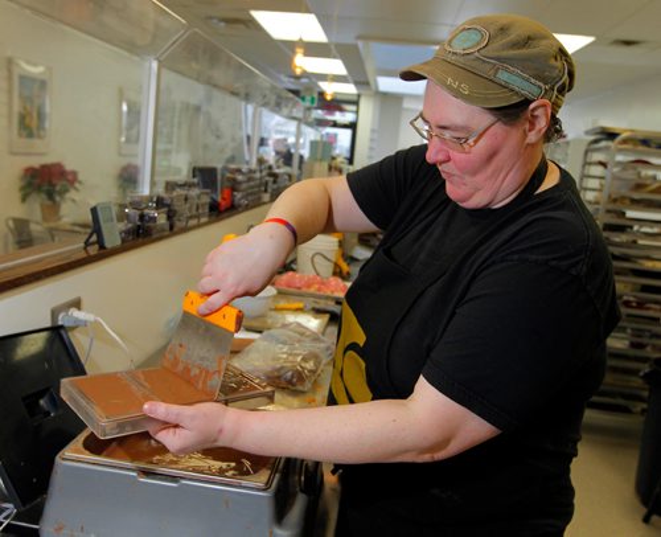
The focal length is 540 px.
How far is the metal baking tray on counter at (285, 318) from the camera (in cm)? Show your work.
Edges: (244, 320), (328, 321)
Real size ≈ 31.7 cm
Apparent size = sqrt((328 - 244)^2 + (321 - 320)^2) = 84 px
Depth = focal length * real size / apparent size = 540 * 31.7 / 84 = 203.8 cm
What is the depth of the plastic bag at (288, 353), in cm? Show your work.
Edges: (242, 350), (312, 386)
Real size ≈ 22.2 cm
Apparent size = sqrt((312 - 242)^2 + (386 - 350)^2) = 79 px
Depth = focal length * real size / apparent size = 540 * 22.2 / 79 = 151.7 cm
